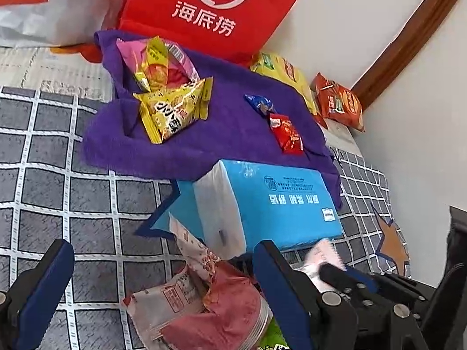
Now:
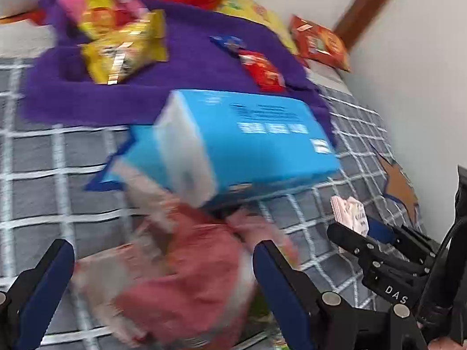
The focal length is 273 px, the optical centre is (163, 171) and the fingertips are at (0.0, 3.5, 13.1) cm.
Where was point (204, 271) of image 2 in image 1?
[232, 312]
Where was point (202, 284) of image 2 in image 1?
[230, 321]
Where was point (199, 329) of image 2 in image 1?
out of view
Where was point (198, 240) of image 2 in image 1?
[229, 288]
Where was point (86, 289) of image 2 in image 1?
[134, 318]
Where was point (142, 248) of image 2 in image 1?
[181, 289]
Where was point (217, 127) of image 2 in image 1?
[250, 196]
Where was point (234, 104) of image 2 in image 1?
[265, 177]
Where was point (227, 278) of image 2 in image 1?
[249, 319]
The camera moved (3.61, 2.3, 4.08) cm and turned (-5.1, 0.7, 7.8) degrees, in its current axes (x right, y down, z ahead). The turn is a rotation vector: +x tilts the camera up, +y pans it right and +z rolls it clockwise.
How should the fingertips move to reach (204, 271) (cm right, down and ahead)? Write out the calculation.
In image 1: (232, 312)
Lens distortion: too large to triangulate
Depth ~ 13.3 cm
Right of the camera ~ 2.1 cm
Down from the camera ~ 5.2 cm
Offset = (right, down, depth) - fingertips = (2.1, 5.2, 13.3) - (0.0, 3.5, 13.1) = (2.1, 1.7, 0.2) cm
Would closing now pinch that exact spot? maybe
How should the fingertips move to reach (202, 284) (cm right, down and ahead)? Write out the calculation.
In image 1: (230, 321)
Lens distortion: too large to triangulate
Depth ~ 13.0 cm
Right of the camera ~ 2.0 cm
Down from the camera ~ 5.8 cm
Offset = (right, down, depth) - fingertips = (2.0, 5.8, 13.0) - (0.0, 3.5, 13.1) = (2.0, 2.3, -0.1) cm
Would closing now pinch that exact spot? no
